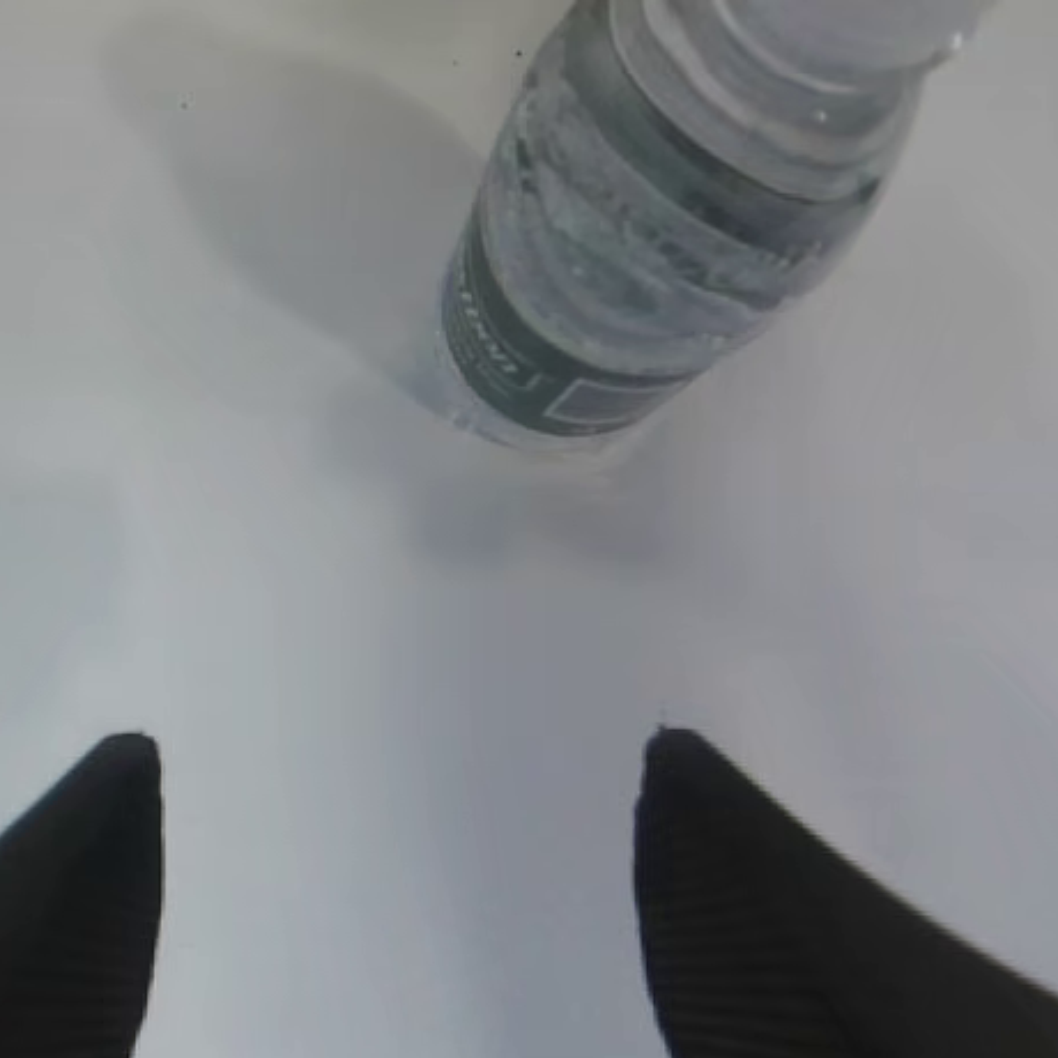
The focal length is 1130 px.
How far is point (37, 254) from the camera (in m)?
0.27
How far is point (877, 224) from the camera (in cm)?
29.1
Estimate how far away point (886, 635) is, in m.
0.28
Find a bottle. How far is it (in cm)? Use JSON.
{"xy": [693, 155], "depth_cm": 14.7}
